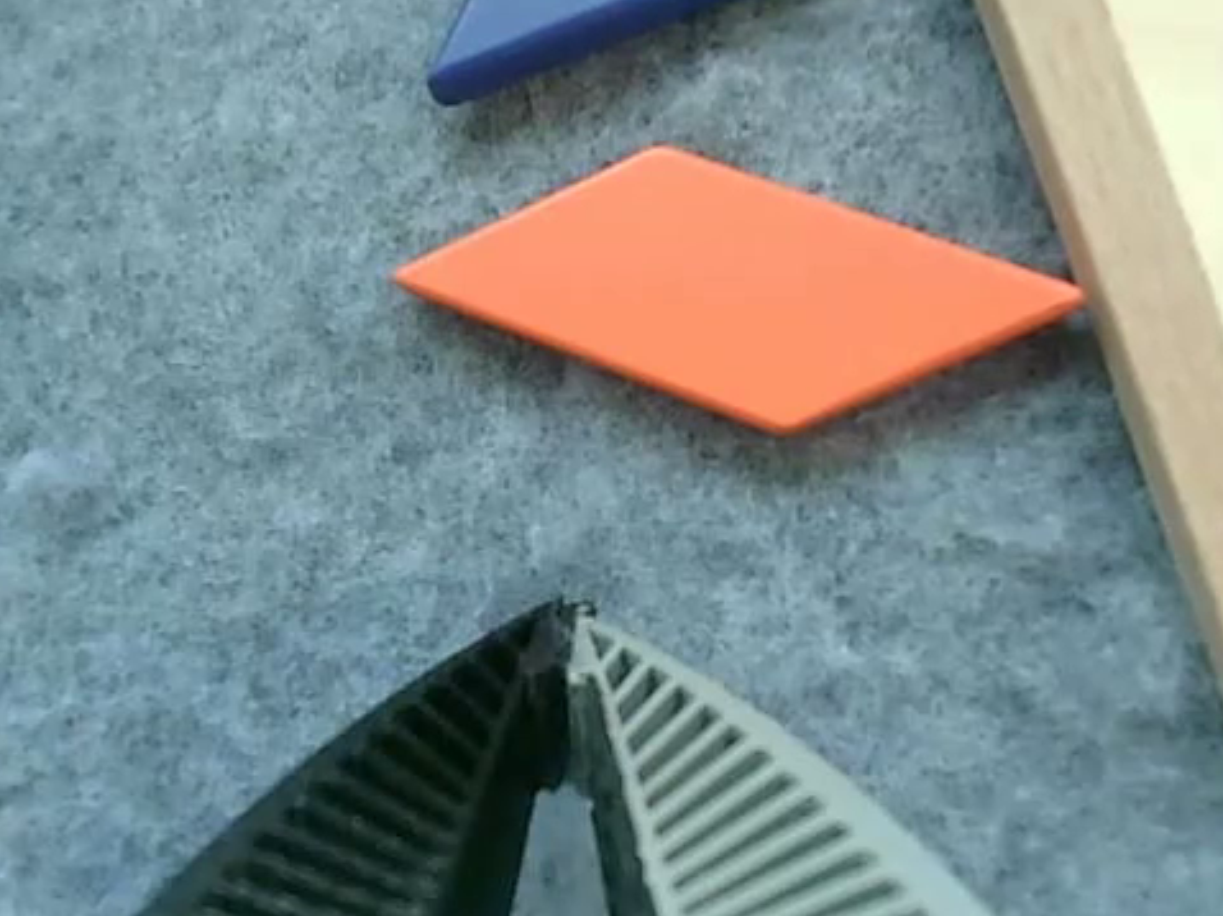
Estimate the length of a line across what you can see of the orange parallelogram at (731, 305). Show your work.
Physical span ≈ 2.5 cm
Edge pixels: (698, 403), (774, 183)
Span in the image = sqrt((774 - 698)^2 + (403 - 183)^2) = 233 px
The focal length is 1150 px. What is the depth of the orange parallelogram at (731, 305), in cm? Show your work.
Depth = focal length * physical span / span in the image = 1150 * 2.5 / 233 = 12.3 cm
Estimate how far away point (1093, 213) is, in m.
0.12
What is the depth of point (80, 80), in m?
0.15
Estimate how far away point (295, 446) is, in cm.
14.0
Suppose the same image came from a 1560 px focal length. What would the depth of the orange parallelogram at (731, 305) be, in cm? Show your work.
Depth = focal length * physical span / span in the image = 1560 * 2.5 / 233 = 16.7 cm
